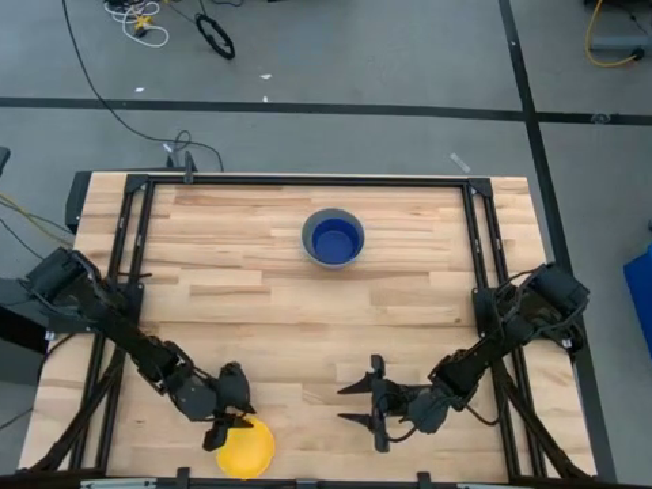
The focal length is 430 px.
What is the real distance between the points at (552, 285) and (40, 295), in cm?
77.8
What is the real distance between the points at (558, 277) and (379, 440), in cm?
42.1
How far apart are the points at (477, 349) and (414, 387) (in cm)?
15.7
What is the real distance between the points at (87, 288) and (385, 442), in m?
0.610
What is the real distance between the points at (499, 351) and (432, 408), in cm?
14.7
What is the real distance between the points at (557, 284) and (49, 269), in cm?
77.1
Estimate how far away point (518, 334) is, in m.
0.669
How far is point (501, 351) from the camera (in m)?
0.704
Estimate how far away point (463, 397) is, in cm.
79.1
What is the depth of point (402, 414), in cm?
82.6
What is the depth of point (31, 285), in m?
0.656
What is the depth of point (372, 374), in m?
0.870
